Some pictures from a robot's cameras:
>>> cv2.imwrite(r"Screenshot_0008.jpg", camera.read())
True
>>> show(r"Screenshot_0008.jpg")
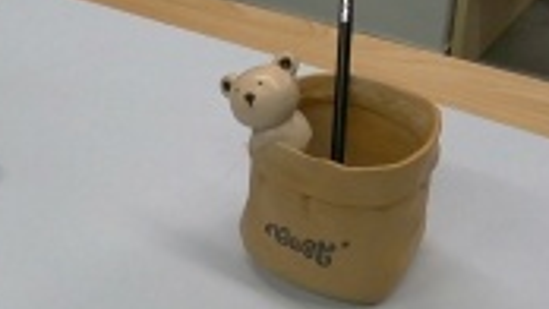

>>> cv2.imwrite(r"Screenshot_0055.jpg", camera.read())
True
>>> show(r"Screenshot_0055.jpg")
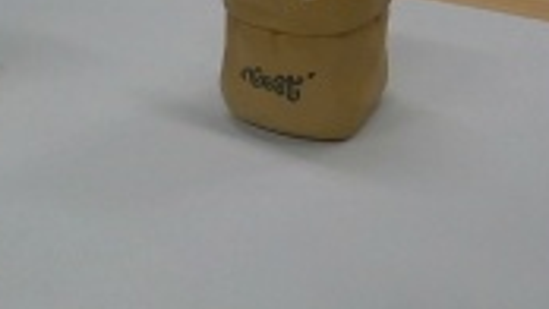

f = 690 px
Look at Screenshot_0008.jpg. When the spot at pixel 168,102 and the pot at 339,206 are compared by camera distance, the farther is the spot at pixel 168,102.
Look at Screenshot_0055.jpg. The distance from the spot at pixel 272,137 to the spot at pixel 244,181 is 37 millimeters.
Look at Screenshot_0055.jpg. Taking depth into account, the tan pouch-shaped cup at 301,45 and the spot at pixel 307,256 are 95 millimeters apart.
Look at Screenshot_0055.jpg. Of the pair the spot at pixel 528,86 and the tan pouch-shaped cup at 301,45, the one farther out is the spot at pixel 528,86.
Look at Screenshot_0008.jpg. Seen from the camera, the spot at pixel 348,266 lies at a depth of 286 millimeters.
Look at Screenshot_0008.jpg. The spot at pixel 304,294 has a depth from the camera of 311 millimeters.
